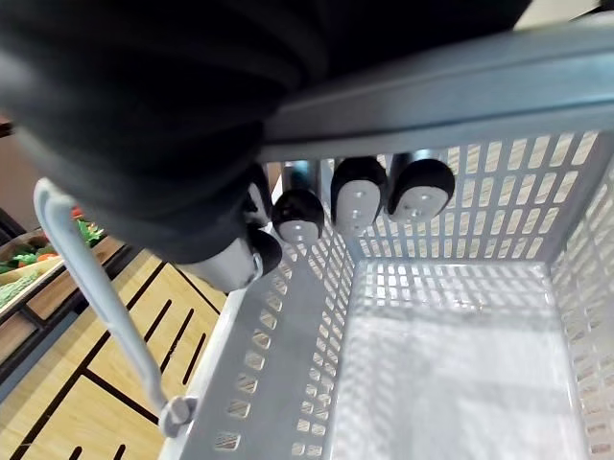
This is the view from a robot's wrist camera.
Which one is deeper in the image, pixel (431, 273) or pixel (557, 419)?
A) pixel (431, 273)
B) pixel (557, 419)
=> A
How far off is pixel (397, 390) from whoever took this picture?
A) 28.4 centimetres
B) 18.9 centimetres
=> A
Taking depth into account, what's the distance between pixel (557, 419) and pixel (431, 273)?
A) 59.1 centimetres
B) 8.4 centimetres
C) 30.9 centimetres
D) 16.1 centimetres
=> D
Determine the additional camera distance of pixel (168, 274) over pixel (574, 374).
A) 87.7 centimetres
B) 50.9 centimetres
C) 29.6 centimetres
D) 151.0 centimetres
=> A
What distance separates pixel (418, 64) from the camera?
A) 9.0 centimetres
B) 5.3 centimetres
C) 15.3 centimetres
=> B
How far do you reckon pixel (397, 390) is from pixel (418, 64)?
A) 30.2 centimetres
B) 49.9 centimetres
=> A
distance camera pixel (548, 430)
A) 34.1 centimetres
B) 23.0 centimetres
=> B
